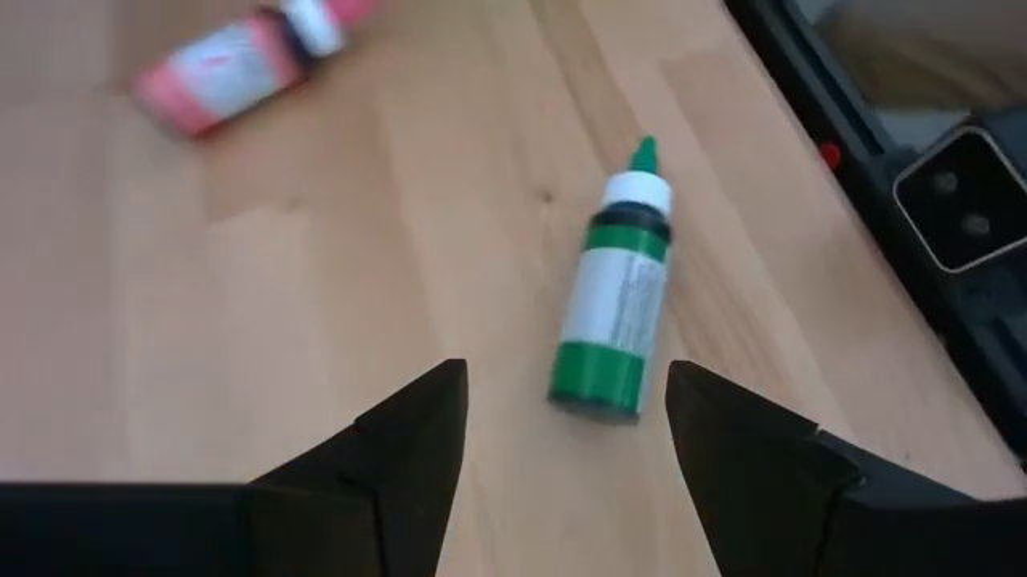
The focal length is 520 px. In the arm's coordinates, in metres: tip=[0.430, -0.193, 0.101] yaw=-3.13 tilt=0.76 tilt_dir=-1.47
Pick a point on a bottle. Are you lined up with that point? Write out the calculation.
Bottle: pixel (607, 338)
Spot straight below the gripper: (568, 448)
Gap right in the picture ≈ 0.014 m
Gap up in the picture ≈ 0.033 m
Picture right, in the arm's axes = (cos(yaw), sin(yaw)) = (cos(-3.13), sin(-3.13)) = (-1.000, -0.012)
Picture up, in the arm's axes = (-sin(yaw), cos(yaw)) = (0.012, -1.000)
Move = gap right × picture right + gap up × picture up = 0.014 × (-1.000, -0.012) + 0.033 × (0.012, -1.000) = (-0.014, -0.033) m
Goal = tip + move = (0.430, -0.193) + (-0.014, -0.033) = (0.416, -0.226) m
Distance to move = √((-0.014)² + (-0.033)²) = 0.036 m
Lined up (within 0.02 m)? 0.036 ≥ 0.02, so no
